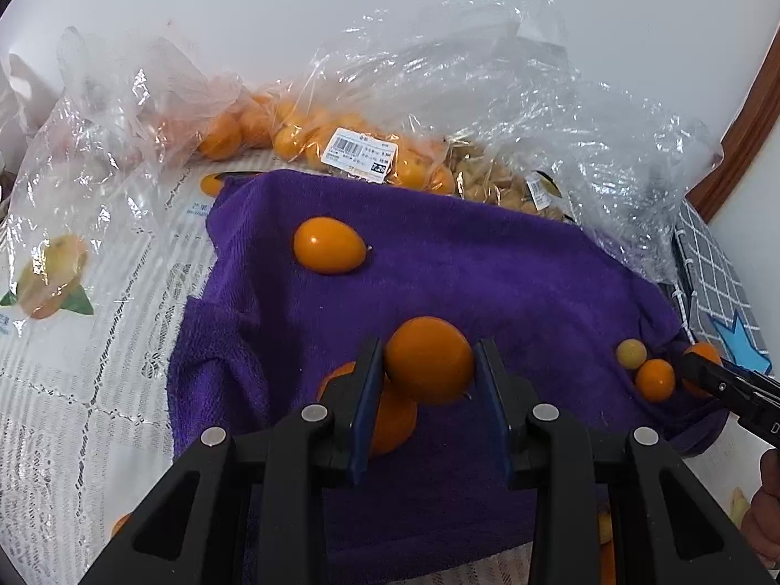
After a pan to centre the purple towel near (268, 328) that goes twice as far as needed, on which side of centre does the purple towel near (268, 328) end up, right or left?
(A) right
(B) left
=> (A) right
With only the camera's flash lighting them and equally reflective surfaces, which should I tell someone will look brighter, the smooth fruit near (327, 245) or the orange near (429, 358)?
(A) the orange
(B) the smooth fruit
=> (A) the orange
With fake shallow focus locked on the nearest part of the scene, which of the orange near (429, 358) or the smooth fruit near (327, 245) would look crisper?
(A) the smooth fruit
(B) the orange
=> (B) the orange
